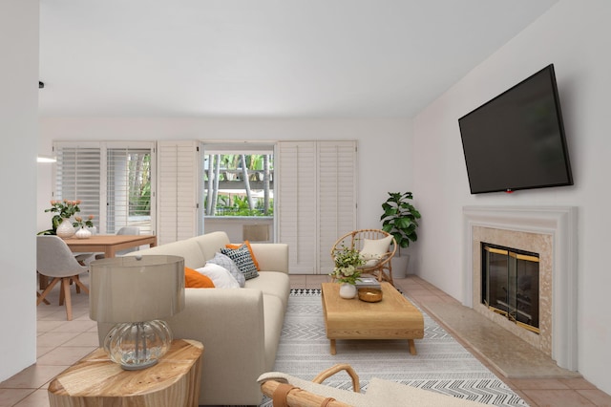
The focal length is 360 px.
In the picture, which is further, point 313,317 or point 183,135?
point 183,135

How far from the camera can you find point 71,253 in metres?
3.69

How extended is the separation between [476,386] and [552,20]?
2681mm

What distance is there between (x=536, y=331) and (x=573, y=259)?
0.76m

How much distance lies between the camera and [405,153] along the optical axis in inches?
238

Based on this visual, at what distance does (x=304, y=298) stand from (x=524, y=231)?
248 cm

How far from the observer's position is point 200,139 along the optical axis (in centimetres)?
603

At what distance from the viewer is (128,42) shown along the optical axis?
328 cm

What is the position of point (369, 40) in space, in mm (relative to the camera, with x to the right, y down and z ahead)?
(578, -1461, 3213)

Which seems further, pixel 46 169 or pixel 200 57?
pixel 46 169

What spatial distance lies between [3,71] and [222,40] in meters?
1.63

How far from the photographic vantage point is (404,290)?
189 inches

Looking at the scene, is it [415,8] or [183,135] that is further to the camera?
[183,135]

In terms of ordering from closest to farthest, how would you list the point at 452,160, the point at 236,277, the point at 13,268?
the point at 13,268
the point at 236,277
the point at 452,160

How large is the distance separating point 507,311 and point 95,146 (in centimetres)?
625

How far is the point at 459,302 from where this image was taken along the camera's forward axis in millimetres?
4141

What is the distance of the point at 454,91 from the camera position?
4375 mm

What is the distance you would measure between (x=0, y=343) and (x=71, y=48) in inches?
104

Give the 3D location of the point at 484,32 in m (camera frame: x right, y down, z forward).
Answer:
(1.55, -1.48, 3.10)

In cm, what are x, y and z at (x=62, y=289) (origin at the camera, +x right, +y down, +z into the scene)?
(-272, 96, 401)

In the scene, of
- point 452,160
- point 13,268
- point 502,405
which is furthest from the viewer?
point 452,160

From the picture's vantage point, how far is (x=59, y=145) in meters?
5.94

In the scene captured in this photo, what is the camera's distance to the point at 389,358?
8.81 feet
